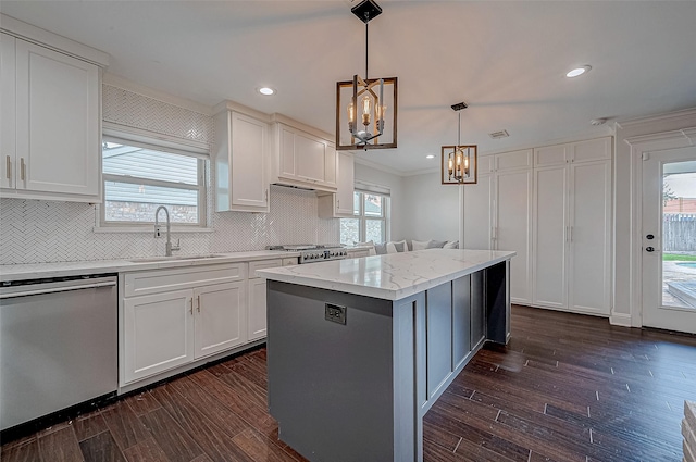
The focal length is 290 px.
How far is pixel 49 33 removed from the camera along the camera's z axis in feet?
6.40

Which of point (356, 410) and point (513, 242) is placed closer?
point (356, 410)

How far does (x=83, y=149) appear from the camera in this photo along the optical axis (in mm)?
2135

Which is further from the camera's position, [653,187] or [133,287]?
[653,187]

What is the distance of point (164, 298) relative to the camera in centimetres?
229

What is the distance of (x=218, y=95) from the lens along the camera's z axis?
287cm

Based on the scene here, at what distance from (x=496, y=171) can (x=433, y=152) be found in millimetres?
1038

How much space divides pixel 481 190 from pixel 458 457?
415cm

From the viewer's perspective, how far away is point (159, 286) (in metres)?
2.27

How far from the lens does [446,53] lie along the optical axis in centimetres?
220

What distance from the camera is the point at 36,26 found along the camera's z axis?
190 cm

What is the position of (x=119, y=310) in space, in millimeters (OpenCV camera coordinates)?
(-1614, 560, 2074)

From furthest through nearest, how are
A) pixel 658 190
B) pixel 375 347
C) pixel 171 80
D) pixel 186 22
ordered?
pixel 658 190 → pixel 171 80 → pixel 186 22 → pixel 375 347

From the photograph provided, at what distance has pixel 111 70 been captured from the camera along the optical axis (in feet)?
7.86

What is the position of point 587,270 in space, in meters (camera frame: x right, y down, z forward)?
(3.29, 0.54, 4.03)

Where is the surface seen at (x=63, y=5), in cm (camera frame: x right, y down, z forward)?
(-167, -132, 173)

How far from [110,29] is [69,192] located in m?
1.14

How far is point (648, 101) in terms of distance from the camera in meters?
3.01

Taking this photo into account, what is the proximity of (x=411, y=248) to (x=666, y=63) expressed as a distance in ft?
14.4

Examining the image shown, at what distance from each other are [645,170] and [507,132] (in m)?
1.57

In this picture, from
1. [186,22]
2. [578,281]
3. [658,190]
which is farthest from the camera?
[578,281]

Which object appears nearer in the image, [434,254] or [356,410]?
[356,410]

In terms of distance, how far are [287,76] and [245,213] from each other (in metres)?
1.61
